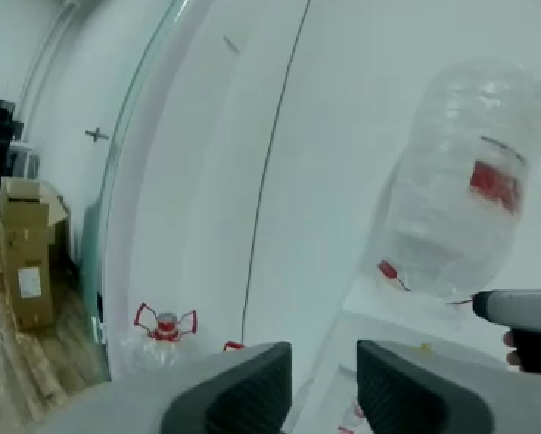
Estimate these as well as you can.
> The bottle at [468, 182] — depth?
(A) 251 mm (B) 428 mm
(A) 251 mm
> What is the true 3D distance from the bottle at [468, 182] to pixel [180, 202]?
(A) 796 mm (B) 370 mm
(A) 796 mm
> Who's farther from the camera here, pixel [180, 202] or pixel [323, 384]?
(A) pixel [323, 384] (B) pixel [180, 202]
(B) pixel [180, 202]
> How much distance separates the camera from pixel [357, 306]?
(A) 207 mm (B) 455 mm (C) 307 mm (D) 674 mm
(C) 307 mm
